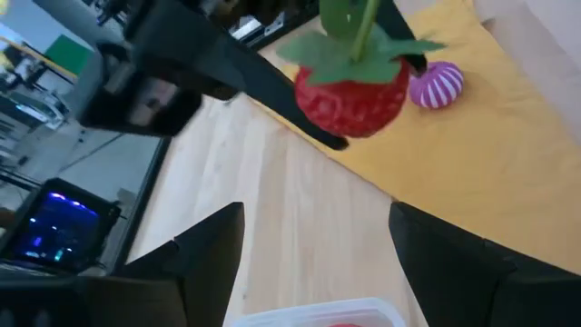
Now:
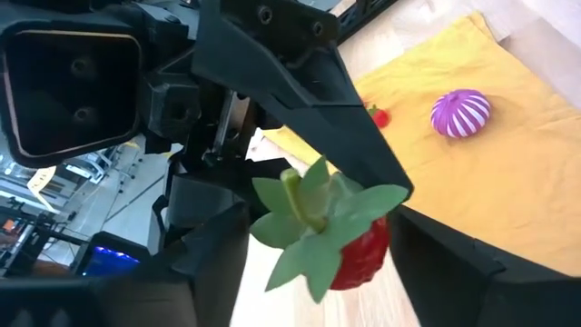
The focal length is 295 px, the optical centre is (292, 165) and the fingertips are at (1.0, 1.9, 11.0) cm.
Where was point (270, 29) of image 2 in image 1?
out of view
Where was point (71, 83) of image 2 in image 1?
out of view
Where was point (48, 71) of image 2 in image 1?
out of view
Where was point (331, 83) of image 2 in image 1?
out of view
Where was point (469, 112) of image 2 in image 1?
[444, 83]
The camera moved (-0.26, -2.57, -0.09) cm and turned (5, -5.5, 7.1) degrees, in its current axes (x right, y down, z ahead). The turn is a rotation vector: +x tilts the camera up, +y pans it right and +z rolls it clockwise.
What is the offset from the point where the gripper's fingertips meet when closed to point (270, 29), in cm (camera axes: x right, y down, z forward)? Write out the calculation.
Same point in image 1: out of view, so can't triangulate
Depth ≈ 9.9 cm
Right of the camera = (x - centre x) * depth / focal length = (270 - 292) * 9.9 / 295 = -0.7 cm
Down from the camera = (y - centre y) * depth / focal length = (29 - 165) * 9.9 / 295 = -4.6 cm
Offset = (right, down, depth) - fingertips = (-0.7, -4.6, 9.9) - (1.0, 1.9, 11.0) = (-1.7, -6.5, -1.1) cm
Between the fingers? no
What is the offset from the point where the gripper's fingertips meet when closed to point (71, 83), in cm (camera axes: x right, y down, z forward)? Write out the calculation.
Same point in image 1: out of view, so can't triangulate
Depth ≈ 9.8 cm
Right of the camera ≈ -7.5 cm
Down from the camera ≈ -2.8 cm
Offset = (right, down, depth) - fingertips = (-7.5, -2.8, 9.8) - (1.0, 1.9, 11.0) = (-8.5, -4.7, -1.2) cm
Between the fingers? no
